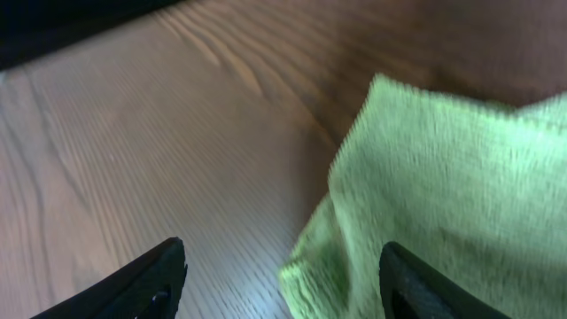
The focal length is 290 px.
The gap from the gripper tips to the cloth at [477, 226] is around 8 cm.
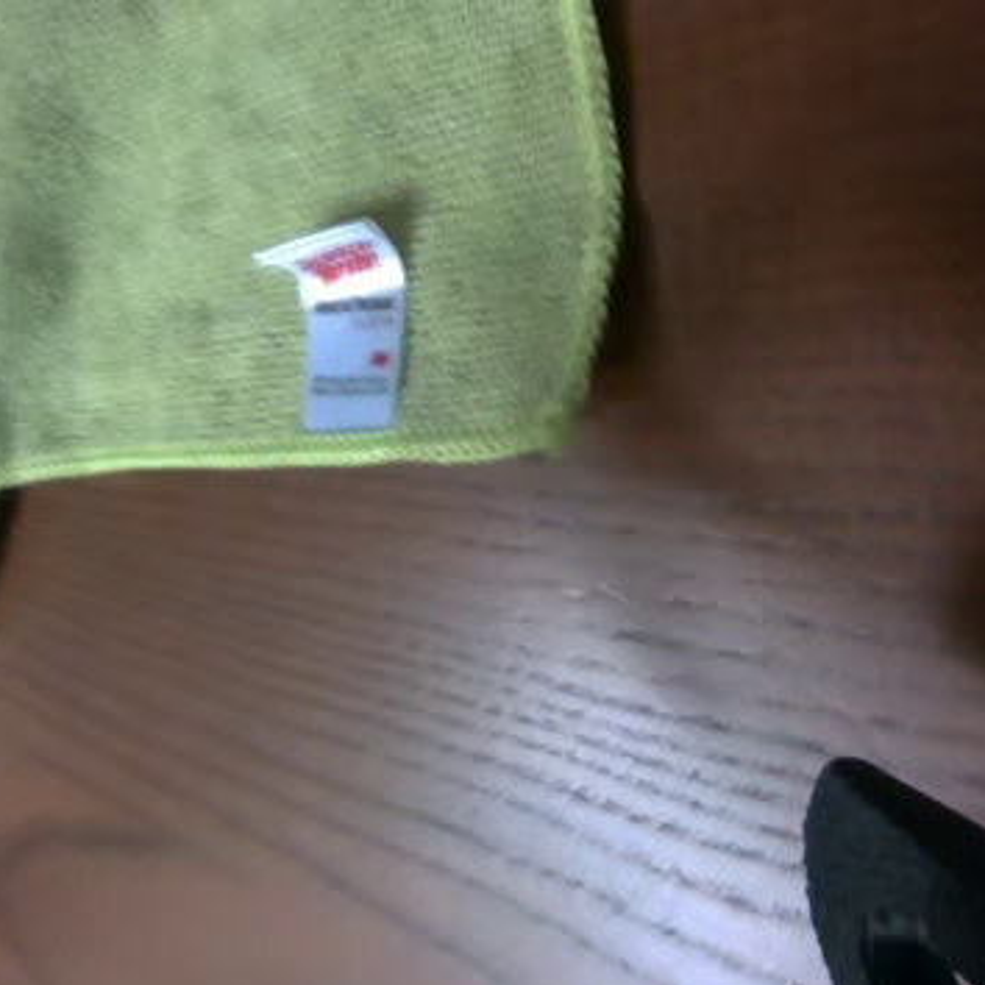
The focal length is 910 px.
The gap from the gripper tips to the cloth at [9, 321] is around 15 cm.
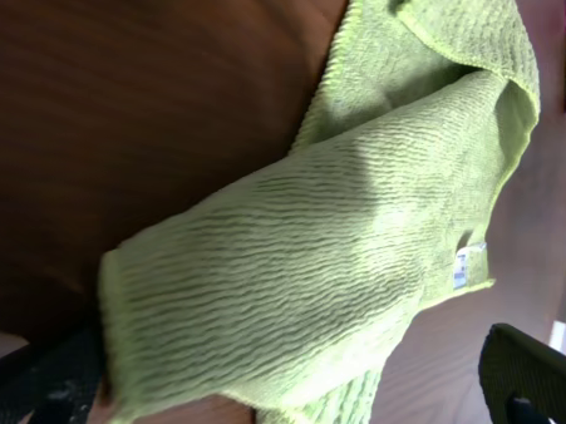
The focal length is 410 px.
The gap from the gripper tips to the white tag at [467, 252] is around 23 cm.
